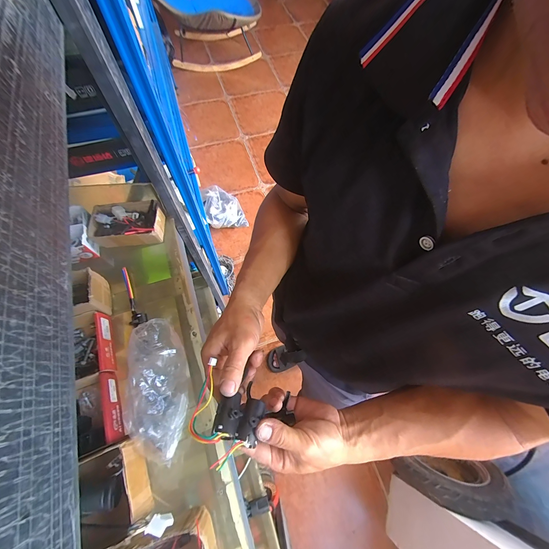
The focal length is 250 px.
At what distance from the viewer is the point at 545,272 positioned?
14.4cm

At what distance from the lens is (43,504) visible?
0.310 feet

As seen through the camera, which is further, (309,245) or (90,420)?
(90,420)

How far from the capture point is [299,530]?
3.252 feet

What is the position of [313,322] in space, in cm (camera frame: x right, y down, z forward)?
(5.7, 7.1, 36.8)

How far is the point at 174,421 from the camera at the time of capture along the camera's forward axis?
40.8cm

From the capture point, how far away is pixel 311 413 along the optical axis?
1.001 feet

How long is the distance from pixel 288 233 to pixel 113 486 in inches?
16.51

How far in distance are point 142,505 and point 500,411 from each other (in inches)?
18.17

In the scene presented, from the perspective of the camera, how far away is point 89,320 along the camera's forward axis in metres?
0.458

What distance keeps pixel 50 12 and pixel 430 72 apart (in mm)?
345

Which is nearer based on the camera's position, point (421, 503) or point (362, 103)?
point (362, 103)

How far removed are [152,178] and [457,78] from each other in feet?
1.523

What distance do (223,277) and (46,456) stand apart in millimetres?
1232

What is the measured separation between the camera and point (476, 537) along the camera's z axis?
0.625m

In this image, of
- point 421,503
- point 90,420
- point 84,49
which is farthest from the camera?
point 421,503

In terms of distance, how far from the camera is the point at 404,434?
0.283 metres

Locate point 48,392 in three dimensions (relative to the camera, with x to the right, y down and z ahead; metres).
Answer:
(-0.102, 0.053, 0.112)

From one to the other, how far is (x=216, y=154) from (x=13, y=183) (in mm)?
1702

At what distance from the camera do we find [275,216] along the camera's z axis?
0.384 m

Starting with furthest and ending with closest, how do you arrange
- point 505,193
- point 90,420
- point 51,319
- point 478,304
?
point 90,420
point 478,304
point 505,193
point 51,319

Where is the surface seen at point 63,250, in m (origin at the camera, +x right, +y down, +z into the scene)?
(-0.130, -0.015, 0.152)
